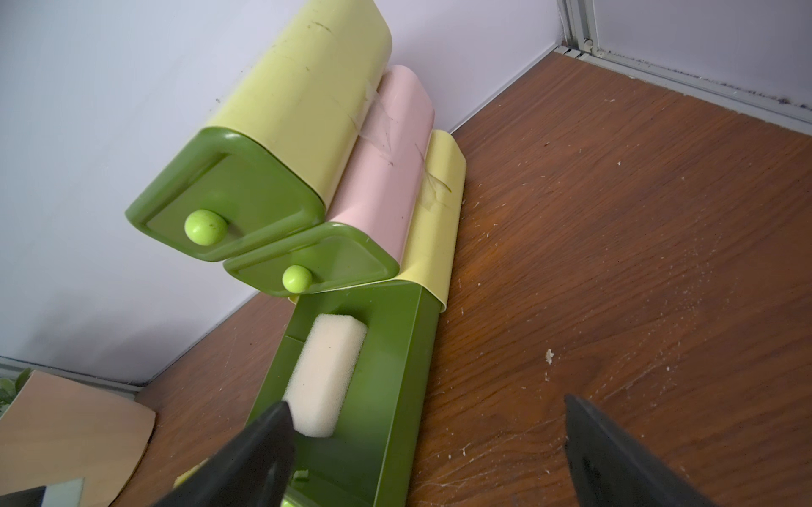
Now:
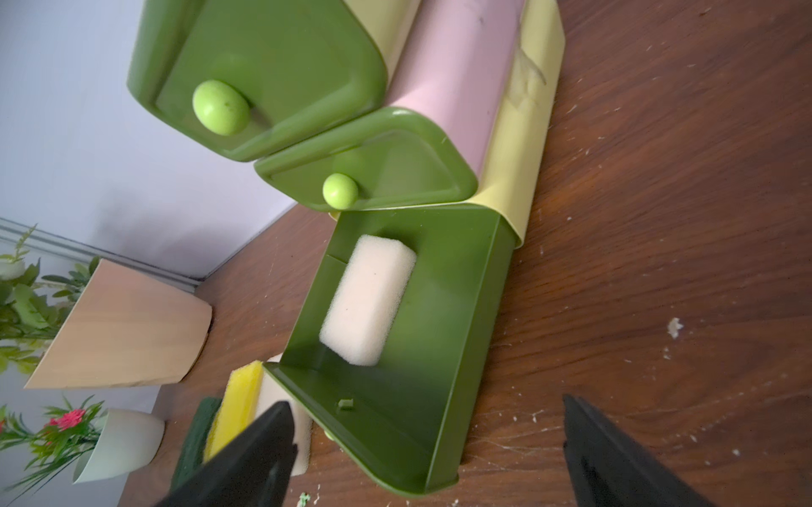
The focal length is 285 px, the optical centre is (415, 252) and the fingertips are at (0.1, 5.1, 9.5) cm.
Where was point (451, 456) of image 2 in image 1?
[393, 501]
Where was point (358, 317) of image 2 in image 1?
[314, 390]
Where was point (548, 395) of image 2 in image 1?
[473, 429]
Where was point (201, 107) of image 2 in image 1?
[191, 227]
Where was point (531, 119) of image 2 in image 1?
[441, 216]
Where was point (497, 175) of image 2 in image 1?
[417, 258]
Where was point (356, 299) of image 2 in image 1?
[312, 373]
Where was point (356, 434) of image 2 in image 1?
[310, 500]
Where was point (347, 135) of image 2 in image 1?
[301, 239]
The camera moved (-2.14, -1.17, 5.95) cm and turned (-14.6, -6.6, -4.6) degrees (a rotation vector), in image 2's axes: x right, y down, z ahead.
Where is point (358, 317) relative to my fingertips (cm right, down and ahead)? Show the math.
Same point in image 1: (314, 390)
Lens distortion: small, but non-square pixels can throw off triangulation
Depth by eye ≈ 27.6 cm
Right of the camera ≈ -5.6 cm
Down from the camera ≈ 5.8 cm
From the fingertips = (right, down, depth) − fingertips = (-5.6, 5.8, 27.6) − (0.1, 5.1, 9.5) = (-5.7, 0.7, 18.1) cm
If I closed now, would that point be between the fingertips? no
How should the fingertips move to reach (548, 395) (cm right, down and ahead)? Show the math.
Same point in image 1: (473, 429)
Lens distortion: small
With the camera's turn undone = (473, 429) rotated by (14.6, 6.6, 4.6) degrees = (489, 348)
Parallax in x = 489 − 548 = -59 px
Pixels from centre = 489 − 415 = 74 px
Depth = (focal length × move right − pixels from centre × move ahead) ÷ parallax = (285 × (-2.14) − 74 × 5.95) ÷ (-59) = (-609.9 − 440.3) ÷ (-59) = -1050.2 ÷ (-59) = 17.8 cm
Right of the camera ≈ 8.3 cm
Down from the camera ≈ 8.3 cm
From the fingertips = (right, down, depth) − fingertips = (8.3, 8.3, 17.8) − (0.1, 5.1, 9.5) = (8.2, 3.2, 8.3) cm
If I closed now, would that point be between the fingertips? no
